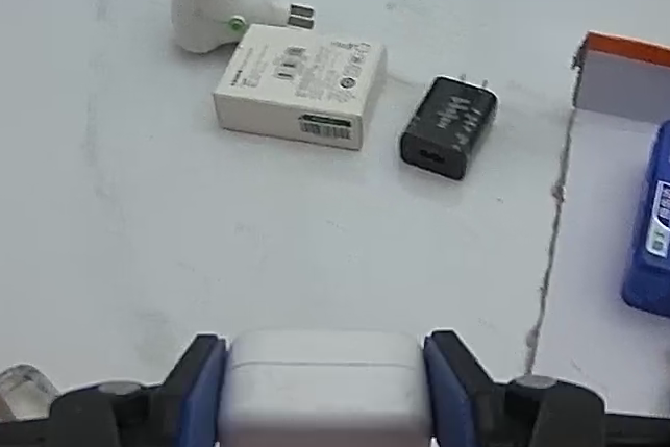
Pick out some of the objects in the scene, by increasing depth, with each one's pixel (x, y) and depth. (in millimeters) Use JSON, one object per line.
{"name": "black charger", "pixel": [446, 130], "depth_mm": 364}
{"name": "white cardboard box", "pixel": [306, 85], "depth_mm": 383}

